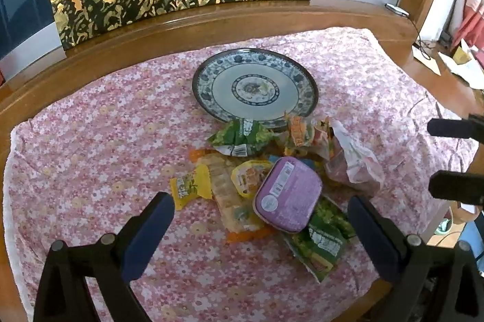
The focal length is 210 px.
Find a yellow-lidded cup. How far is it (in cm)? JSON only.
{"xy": [250, 176], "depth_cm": 17.5}
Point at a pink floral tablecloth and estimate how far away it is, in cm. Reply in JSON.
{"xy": [98, 140], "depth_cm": 21.2}
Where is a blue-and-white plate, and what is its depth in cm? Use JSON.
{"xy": [255, 84], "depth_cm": 30.3}
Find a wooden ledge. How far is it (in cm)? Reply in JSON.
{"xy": [234, 17], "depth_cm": 30.7}
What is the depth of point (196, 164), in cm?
19.8
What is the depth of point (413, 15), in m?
0.56
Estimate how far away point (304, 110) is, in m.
0.27
